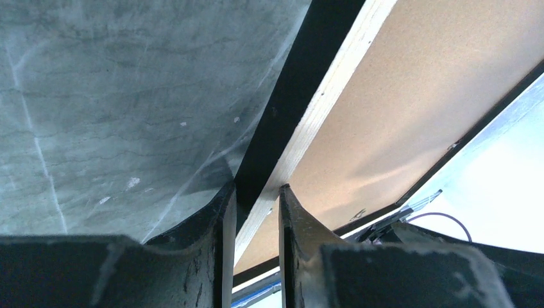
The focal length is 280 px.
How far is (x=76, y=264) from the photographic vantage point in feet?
0.105

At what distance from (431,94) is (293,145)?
0.124 metres

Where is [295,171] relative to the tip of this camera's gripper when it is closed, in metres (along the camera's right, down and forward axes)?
(0.020, -0.009, 0.014)

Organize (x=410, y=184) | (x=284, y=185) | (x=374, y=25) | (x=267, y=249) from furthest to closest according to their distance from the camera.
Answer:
1. (x=410, y=184)
2. (x=267, y=249)
3. (x=284, y=185)
4. (x=374, y=25)

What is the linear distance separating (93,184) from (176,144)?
0.108 feet

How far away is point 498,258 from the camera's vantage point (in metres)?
0.186

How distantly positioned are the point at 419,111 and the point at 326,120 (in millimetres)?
101

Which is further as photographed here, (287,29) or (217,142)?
(217,142)

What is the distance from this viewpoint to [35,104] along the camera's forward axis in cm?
7.2

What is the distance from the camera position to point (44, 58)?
0.217 ft

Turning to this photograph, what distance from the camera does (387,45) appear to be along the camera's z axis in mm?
123

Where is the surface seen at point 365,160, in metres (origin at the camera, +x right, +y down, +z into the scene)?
(0.073, 0.003, 0.214)

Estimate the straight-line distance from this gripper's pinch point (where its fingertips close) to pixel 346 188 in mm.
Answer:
115

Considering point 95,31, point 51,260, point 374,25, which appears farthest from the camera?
point 374,25

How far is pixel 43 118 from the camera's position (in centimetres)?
7.6

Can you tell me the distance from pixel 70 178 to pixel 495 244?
3.010 ft

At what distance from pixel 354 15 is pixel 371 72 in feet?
0.149

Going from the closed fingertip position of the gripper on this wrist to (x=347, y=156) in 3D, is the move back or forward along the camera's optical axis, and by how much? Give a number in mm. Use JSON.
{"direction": "forward", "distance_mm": 40}

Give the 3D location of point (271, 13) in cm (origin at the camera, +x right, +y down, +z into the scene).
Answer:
(0.0, -4.6, 9.0)

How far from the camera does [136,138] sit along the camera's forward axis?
0.097 metres

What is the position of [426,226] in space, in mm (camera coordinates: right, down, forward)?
(471, 215, 835)

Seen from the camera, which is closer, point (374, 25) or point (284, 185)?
point (374, 25)

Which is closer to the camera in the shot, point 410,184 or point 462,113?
point 462,113

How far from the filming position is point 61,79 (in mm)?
71

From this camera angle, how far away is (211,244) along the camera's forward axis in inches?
3.00

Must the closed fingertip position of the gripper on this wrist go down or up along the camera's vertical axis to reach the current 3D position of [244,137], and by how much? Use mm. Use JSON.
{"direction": "up", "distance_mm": 26}

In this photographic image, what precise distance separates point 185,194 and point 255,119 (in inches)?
2.03
